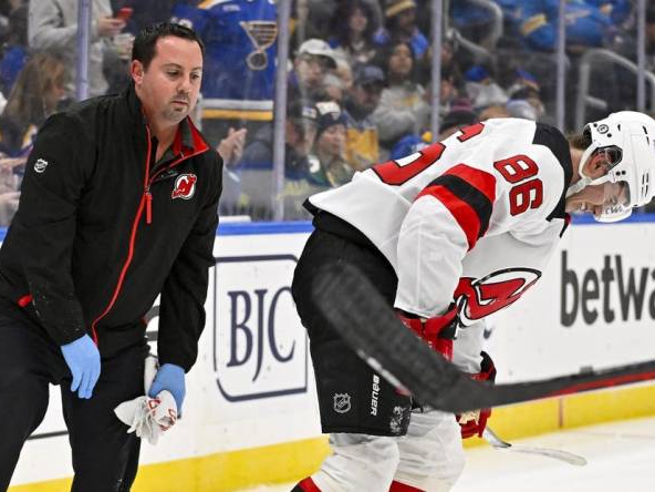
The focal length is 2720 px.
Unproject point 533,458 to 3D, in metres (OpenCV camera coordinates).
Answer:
(0.80, 0.82, 10.58)

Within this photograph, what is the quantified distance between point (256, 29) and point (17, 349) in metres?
4.56

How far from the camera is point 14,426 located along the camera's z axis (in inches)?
207

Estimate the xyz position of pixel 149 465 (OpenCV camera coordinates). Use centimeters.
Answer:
(-56, 70, 864)

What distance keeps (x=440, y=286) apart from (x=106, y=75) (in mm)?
3514

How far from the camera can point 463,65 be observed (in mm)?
11716

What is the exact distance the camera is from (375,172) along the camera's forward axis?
5982 mm

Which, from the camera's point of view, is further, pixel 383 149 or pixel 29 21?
pixel 383 149

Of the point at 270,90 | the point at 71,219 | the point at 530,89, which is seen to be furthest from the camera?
the point at 530,89

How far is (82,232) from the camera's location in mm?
5555

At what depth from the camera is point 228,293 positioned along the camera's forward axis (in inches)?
360

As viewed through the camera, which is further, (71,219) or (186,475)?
(186,475)

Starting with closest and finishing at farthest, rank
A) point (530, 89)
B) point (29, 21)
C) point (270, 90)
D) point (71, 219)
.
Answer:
1. point (71, 219)
2. point (29, 21)
3. point (270, 90)
4. point (530, 89)

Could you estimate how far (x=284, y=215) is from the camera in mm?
10038

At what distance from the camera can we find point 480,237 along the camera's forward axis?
18.9ft

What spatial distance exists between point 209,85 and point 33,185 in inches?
166

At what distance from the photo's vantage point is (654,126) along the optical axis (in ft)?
19.6

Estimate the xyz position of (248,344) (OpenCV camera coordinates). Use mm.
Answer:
(-270, 334, 9287)

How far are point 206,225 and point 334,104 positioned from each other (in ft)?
15.6

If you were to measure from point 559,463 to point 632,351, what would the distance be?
7.53 ft

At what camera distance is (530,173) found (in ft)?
18.2

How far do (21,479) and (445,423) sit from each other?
216 cm

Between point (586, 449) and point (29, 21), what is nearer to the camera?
point (29, 21)
